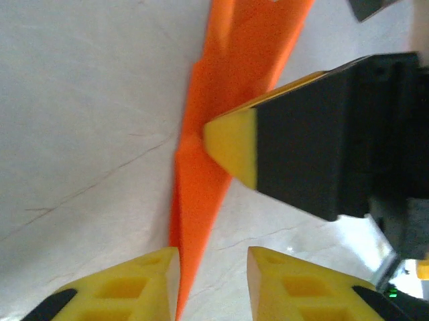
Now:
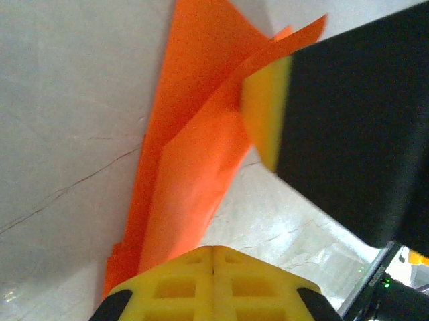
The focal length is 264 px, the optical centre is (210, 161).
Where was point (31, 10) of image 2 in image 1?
[96, 46]
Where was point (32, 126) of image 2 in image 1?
[91, 123]
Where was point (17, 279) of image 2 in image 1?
[74, 239]
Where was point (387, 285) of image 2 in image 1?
[393, 295]
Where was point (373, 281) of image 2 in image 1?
[379, 291]
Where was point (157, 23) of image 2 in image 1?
[176, 52]
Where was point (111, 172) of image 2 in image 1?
[142, 162]
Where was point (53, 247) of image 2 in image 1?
[100, 217]
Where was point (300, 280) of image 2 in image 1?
on the gripper
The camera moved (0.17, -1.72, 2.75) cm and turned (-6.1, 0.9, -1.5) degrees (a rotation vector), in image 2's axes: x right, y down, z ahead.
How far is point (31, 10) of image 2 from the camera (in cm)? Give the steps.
Same point in image 1: (96, 46)
Lens distortion: small
Corrected for the turn = (96, 46) rotated by (6.1, -0.9, 1.5) degrees = (88, 7)
Disparity in x = 88 - 31 = 57 px
Pixels from centre = 88 - 210 = -122 px
Depth = (focal length · move right - pixels from centre · move ahead) / disparity = (264 · 0.17 - (-122) · 2.75) / 57 = (44.88 - (-335.5)) / 57 = 380.38 / 57 = 6.7 cm
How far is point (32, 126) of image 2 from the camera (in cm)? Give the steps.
Same point in image 1: (91, 123)
Lens distortion: small
Corrected for the turn = (91, 123) rotated by (6.1, -0.9, 1.5) degrees = (85, 90)
Disparity in x = 85 - 32 = 53 px
Pixels from centre = 85 - 210 = -125 px
Depth = (focal length · move right - pixels from centre · move ahead) / disparity = (264 · 0.17 - (-125) · 2.75) / 53 = (44.88 - (-343.75)) / 53 = 388.63 / 53 = 7.3 cm
